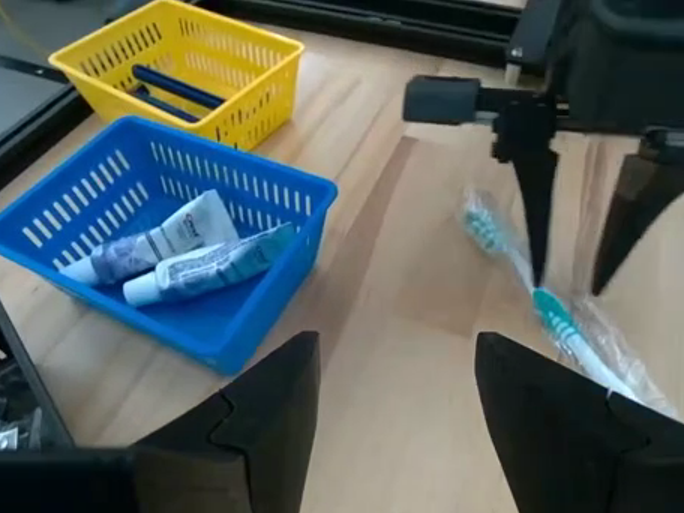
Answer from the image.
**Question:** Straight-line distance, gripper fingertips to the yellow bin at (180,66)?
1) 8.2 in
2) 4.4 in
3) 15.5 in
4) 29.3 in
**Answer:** 3

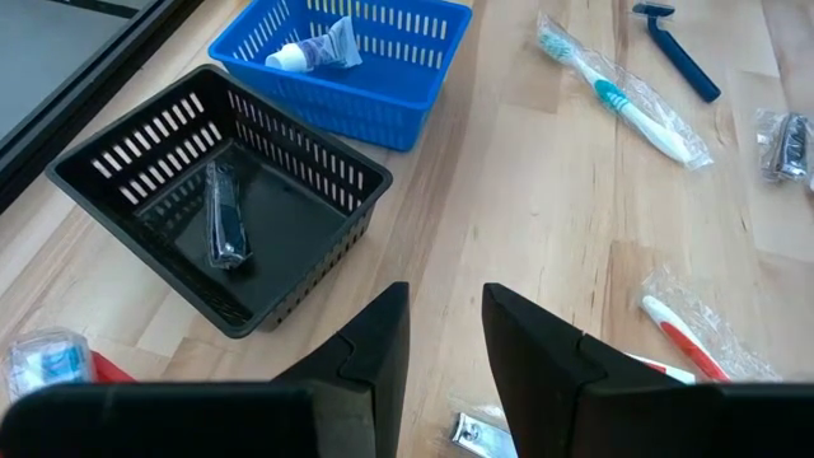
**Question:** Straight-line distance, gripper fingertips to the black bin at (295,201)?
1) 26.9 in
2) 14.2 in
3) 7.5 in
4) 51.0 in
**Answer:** 3

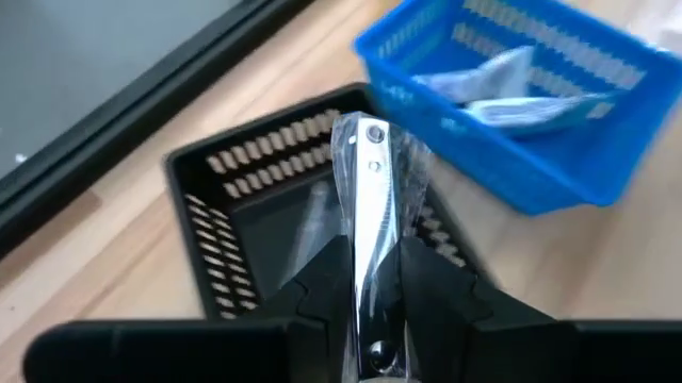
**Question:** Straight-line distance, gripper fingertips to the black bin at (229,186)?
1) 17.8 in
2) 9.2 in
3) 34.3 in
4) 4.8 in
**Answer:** 4

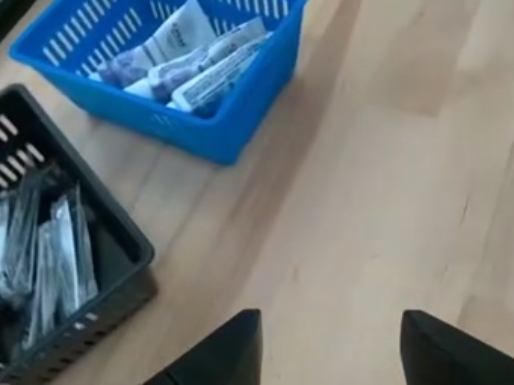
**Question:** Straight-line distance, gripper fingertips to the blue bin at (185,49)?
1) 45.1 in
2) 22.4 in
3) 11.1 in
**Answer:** 3

